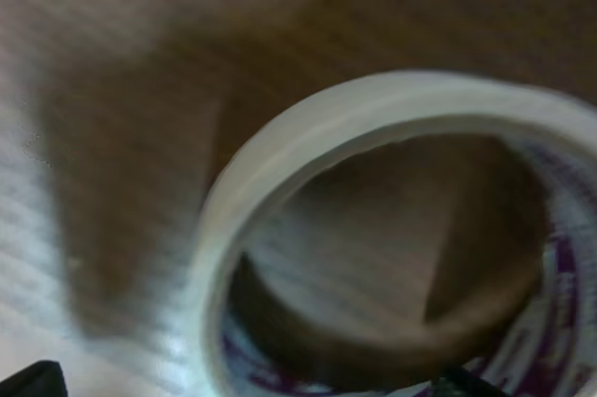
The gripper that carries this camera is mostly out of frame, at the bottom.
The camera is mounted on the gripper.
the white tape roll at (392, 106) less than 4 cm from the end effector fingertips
No.
